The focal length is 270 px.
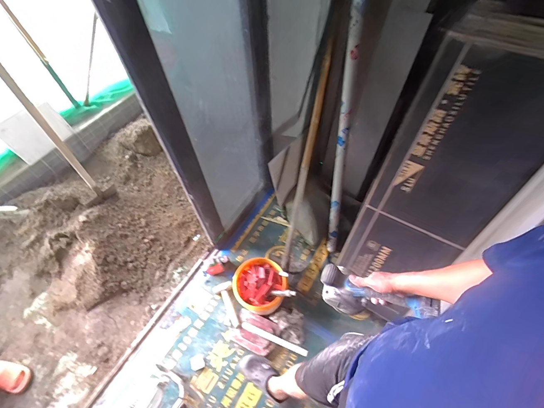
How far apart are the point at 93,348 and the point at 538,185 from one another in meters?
2.020

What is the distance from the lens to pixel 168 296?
5.264ft

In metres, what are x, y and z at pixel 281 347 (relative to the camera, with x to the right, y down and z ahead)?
(0.047, 0.677, 1.279)

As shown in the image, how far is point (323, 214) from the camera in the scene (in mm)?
1522

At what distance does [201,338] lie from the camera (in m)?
1.379

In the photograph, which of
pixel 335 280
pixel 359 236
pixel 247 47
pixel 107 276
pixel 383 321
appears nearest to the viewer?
pixel 335 280

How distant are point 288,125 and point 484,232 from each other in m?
1.045

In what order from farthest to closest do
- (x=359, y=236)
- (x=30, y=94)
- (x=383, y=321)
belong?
1. (x=30, y=94)
2. (x=383, y=321)
3. (x=359, y=236)

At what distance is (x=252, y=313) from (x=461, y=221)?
1.021 meters

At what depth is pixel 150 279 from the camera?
5.397 ft

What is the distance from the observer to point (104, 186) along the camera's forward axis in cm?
186.9

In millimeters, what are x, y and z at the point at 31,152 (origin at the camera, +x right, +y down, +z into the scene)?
(-1625, -347, 1834)

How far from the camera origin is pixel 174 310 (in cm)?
146.4

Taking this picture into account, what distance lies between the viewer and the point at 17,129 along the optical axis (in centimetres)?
173.6

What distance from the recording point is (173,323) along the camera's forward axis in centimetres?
142.1

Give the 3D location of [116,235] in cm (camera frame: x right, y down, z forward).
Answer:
(-95.5, 19.3, 166.7)

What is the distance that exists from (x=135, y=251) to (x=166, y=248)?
183 mm

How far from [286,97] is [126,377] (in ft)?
5.176

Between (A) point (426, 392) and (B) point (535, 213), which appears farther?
(B) point (535, 213)

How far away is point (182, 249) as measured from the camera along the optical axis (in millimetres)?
1752

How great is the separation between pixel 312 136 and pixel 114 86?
5.579ft

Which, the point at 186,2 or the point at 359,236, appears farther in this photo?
the point at 186,2

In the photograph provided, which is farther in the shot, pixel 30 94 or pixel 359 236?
pixel 30 94
